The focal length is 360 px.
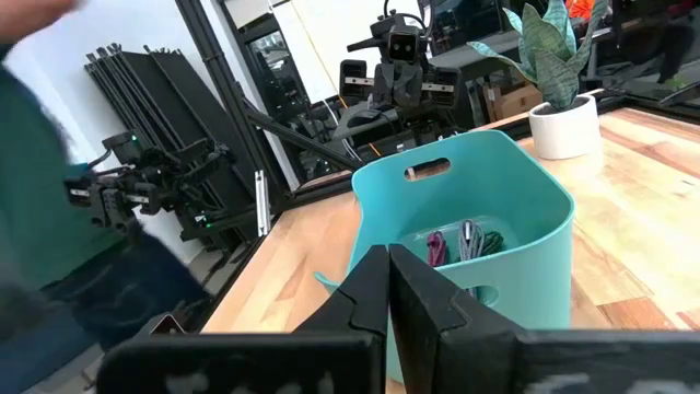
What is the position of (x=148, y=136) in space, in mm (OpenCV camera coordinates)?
(-1623, -478, 2735)

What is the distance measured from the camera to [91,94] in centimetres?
263.1

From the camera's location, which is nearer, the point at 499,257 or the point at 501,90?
the point at 499,257

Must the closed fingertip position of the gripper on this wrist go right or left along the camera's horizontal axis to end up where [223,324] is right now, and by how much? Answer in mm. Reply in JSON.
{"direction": "left", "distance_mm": 190}

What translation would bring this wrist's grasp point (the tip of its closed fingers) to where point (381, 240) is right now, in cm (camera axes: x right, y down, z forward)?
(2.2, 3.6, 34.8)

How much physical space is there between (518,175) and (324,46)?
2.901m

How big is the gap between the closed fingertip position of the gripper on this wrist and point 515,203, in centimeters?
31.7

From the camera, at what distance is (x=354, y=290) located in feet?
0.240

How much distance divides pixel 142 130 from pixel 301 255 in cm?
272.0

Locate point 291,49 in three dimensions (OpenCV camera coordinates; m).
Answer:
(-0.552, -1.257, 2.999)

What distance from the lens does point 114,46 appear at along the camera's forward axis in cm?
258.6

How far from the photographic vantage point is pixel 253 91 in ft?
11.772

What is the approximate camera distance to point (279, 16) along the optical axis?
291.7 centimetres

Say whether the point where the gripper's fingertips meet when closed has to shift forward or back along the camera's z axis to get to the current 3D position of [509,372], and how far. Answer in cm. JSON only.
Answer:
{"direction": "back", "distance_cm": 7.1}

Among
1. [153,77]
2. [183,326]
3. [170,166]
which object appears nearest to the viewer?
[183,326]

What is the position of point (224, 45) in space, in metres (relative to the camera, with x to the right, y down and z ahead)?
(-1.257, -1.453, 3.355)

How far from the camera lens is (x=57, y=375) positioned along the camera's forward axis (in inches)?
51.18

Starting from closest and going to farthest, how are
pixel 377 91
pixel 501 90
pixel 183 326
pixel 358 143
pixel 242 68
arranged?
pixel 183 326, pixel 377 91, pixel 358 143, pixel 501 90, pixel 242 68

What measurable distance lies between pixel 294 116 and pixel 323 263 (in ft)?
11.164

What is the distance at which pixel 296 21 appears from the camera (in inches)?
114.09

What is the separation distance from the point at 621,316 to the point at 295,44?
3113mm

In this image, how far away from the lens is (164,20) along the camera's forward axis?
3168mm

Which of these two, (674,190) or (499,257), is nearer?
(499,257)

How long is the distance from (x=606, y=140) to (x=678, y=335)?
649 mm

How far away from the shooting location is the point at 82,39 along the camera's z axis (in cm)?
261.1

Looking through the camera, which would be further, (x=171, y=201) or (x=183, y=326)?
(x=171, y=201)

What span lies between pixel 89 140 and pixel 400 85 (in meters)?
2.922
